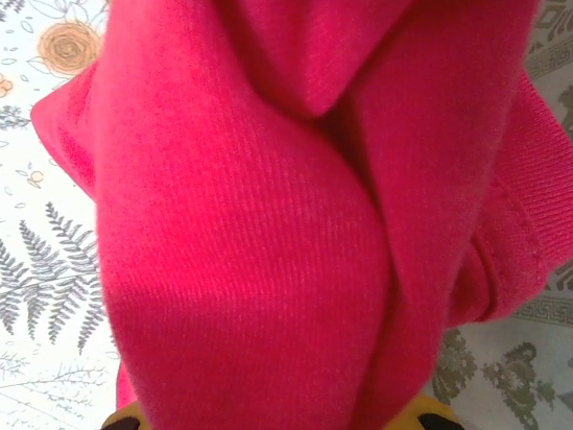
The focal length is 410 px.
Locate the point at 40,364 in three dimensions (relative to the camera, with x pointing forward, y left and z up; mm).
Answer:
(253, 158, -96)

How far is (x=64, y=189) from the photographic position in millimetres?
268

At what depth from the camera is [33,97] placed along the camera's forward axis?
0.269 metres

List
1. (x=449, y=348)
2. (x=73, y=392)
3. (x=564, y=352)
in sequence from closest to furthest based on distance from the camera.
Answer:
(x=564, y=352)
(x=73, y=392)
(x=449, y=348)

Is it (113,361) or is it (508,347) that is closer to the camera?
(508,347)

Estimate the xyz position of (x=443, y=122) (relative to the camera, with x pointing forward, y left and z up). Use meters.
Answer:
(0.062, -0.023, 0.014)

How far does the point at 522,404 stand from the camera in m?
0.221

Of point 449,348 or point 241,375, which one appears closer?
point 241,375

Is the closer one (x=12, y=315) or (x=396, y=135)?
(x=396, y=135)

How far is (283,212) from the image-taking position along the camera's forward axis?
6.0 centimetres

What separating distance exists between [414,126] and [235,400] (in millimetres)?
50

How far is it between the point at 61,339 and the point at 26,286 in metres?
0.041

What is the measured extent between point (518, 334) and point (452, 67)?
0.216 metres

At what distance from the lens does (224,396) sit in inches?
2.45

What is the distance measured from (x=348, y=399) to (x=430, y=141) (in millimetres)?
42

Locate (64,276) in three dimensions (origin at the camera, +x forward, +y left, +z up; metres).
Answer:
(0.263, 0.147, -0.040)

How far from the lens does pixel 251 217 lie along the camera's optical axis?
6.0 centimetres

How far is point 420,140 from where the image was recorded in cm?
6.2

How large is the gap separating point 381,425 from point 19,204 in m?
0.278

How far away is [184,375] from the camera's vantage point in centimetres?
6.2

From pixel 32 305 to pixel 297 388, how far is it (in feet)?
0.842

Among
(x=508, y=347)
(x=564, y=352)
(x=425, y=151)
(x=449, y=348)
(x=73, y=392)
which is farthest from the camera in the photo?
(x=449, y=348)

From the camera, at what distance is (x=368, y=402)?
0.230ft
